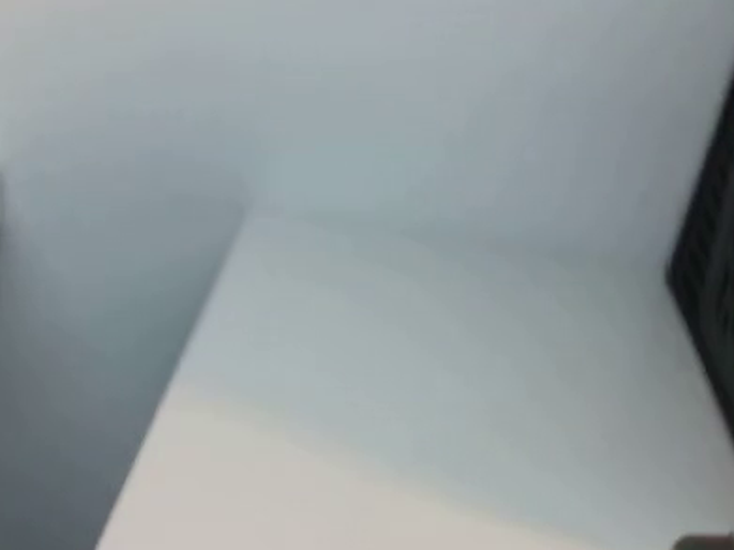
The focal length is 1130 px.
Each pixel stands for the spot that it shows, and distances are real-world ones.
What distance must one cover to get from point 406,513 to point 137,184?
0.902ft

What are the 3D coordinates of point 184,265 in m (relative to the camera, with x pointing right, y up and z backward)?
(-0.101, 0.005, -0.626)

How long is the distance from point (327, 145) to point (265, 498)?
0.24 m

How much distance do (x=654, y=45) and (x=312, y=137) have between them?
173 mm

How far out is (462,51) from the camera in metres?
0.57

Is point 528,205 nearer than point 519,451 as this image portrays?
No

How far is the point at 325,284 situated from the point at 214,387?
0.11 m

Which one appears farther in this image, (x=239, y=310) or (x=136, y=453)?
(x=136, y=453)

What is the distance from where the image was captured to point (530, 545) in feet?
1.32

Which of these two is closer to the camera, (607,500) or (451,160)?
(607,500)

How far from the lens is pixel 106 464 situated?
0.69 m

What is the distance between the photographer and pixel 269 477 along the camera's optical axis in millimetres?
411

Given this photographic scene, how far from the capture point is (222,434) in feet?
1.41

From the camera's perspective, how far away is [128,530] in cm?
37.3

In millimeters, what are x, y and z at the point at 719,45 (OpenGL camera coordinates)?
(168, 109, -562)

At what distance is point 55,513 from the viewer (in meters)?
0.71

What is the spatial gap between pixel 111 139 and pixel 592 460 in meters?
0.30

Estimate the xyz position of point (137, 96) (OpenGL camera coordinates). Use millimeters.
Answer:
(-117, 91, -581)

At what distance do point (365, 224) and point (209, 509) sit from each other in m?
0.26

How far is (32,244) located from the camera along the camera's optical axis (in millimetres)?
621

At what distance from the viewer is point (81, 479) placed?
0.70 metres
